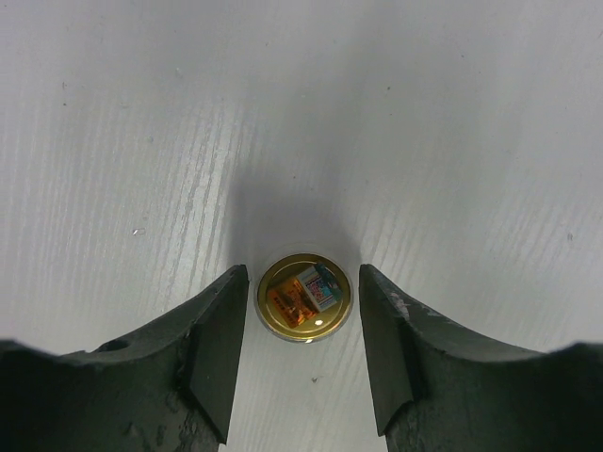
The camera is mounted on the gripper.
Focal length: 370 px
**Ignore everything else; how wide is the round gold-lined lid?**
3.8 centimetres

